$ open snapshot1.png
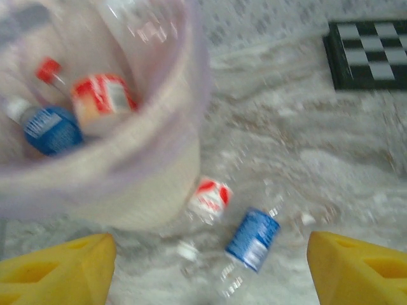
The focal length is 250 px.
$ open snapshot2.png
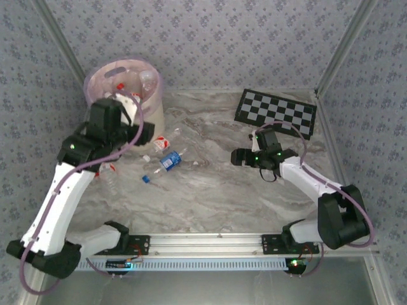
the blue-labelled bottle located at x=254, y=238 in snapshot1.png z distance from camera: 35.4 cm
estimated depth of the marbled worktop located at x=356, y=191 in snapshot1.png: 43.3 cm
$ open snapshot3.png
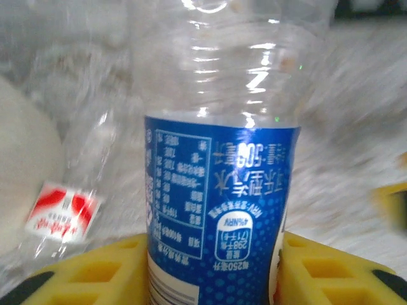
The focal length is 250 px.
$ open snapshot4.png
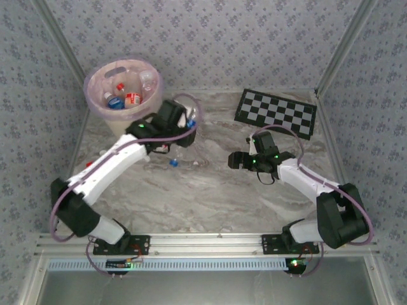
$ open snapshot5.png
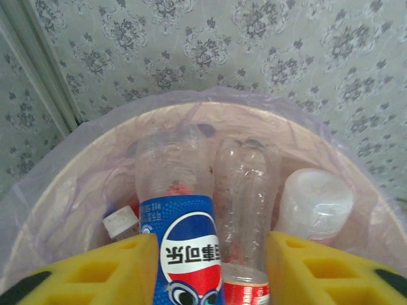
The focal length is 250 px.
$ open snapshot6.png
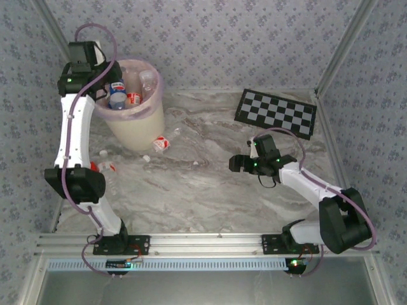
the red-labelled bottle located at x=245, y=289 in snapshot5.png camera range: 18.7 cm
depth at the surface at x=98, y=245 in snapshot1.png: 8.1 cm
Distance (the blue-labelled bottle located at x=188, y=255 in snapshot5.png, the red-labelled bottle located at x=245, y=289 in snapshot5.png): 6.8 cm
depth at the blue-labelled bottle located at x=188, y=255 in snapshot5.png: 15.1 cm
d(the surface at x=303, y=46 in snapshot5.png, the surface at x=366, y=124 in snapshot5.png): 20.2 cm
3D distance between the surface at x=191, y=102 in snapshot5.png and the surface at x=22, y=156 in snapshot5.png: 37.0 cm
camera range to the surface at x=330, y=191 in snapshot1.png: 43.7 cm
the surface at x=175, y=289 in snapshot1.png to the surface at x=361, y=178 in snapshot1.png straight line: 37.0 cm
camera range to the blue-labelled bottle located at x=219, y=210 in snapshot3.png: 6.2 cm
